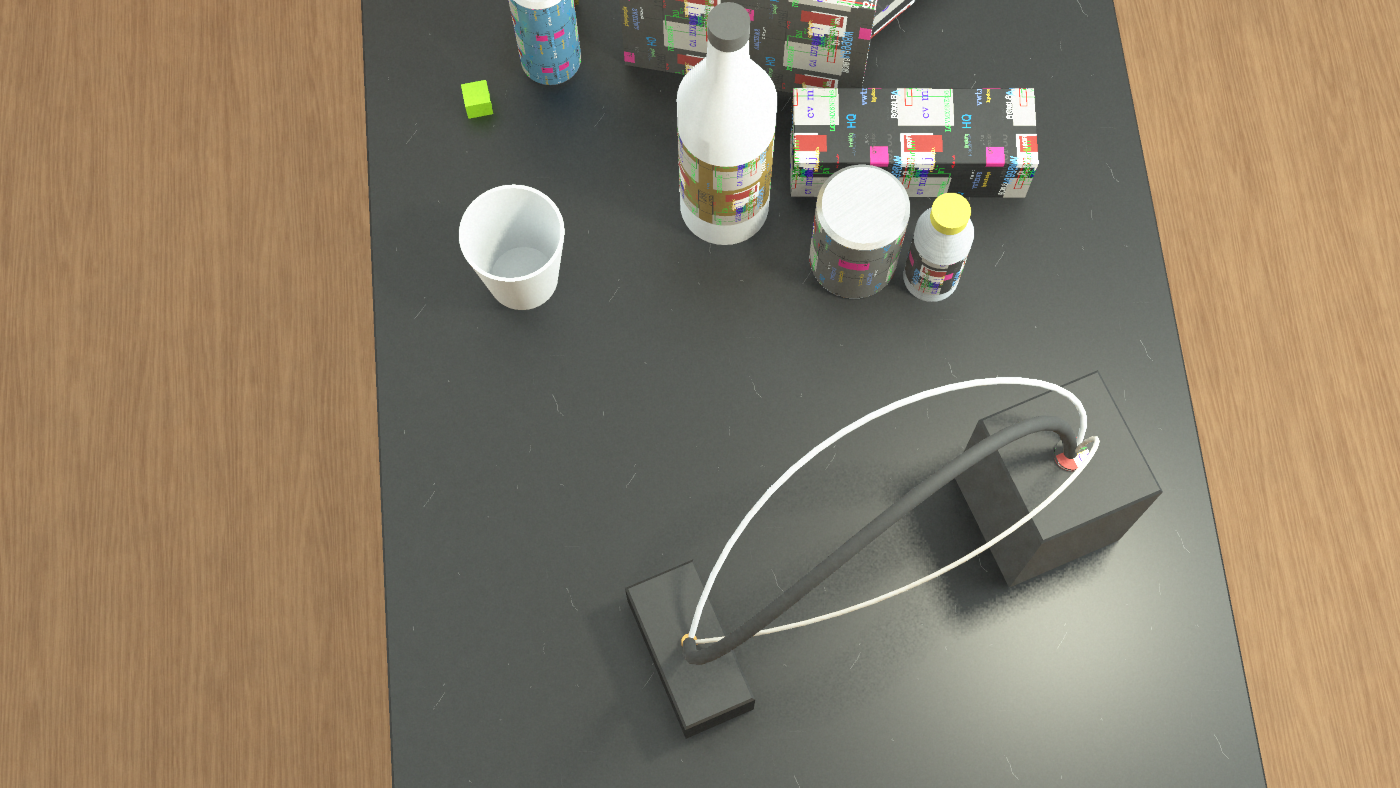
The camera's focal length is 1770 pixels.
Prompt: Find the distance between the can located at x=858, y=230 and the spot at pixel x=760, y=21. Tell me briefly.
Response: Approximately 0.20 meters.

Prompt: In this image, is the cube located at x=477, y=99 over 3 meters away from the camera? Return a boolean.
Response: False

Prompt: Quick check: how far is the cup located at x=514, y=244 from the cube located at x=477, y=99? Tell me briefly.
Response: I get 0.14 meters.

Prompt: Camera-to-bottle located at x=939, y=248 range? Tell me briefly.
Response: I'd say 1.39 meters.

